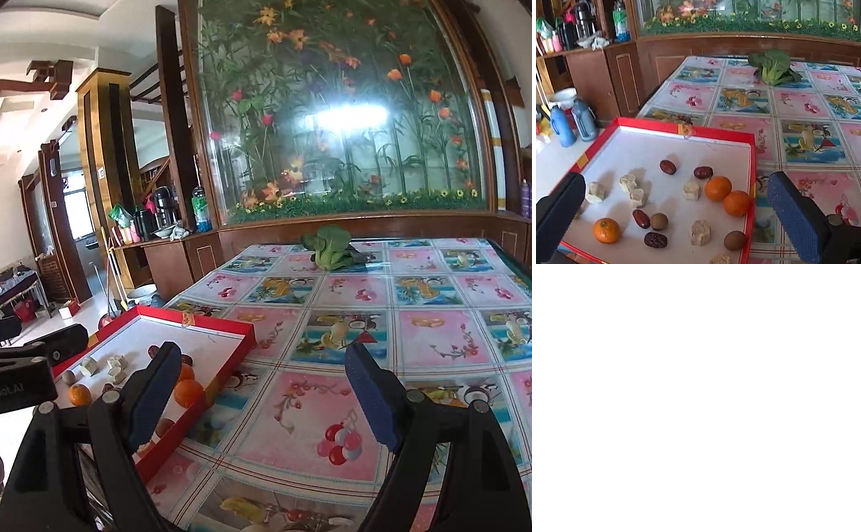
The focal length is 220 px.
the green leafy vegetable seen at (772, 67) depth (from camera):
21.0 in
camera range to the spot at (651, 220):
8.9 in
3D dist the spot at (723, 57) to the green leafy vegetable seen at (772, 67):
10.6 in
lens-to-spot at (716, 105) distance:
19.1 in
nearer of the spot at (586, 7) and the spot at (723, 57):
the spot at (723, 57)
depth of the spot at (582, 129):
58.6 in
